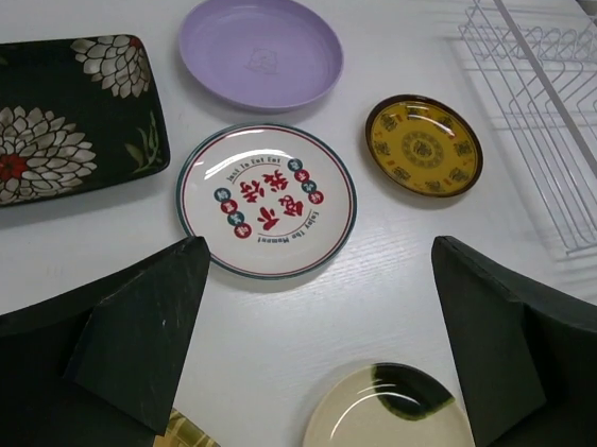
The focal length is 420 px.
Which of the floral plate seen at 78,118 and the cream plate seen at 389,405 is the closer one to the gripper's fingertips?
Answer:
The cream plate
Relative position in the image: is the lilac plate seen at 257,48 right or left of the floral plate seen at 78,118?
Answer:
Right
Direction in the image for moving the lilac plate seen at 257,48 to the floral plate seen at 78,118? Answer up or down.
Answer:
Down
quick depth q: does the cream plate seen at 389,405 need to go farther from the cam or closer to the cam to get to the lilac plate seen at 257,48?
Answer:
Farther
